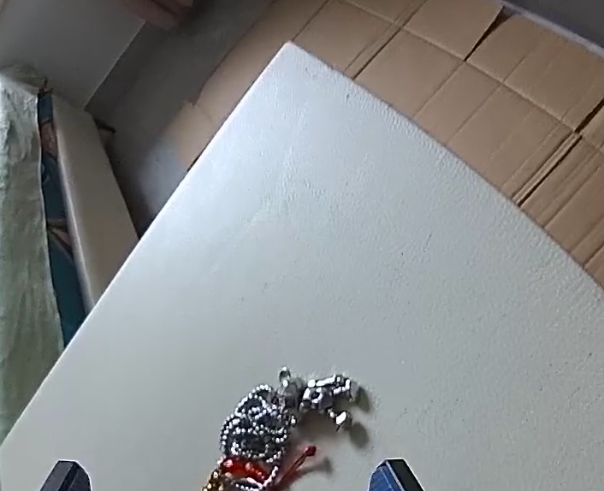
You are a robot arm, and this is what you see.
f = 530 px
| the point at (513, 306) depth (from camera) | 7 inches |
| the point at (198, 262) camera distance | 12 inches |
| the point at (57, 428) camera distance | 14 inches |
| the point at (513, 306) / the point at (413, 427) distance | 2 inches |
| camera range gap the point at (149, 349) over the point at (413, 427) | 5 inches |
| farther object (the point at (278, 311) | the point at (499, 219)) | the point at (278, 311) |
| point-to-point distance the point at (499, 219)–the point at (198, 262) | 7 inches |
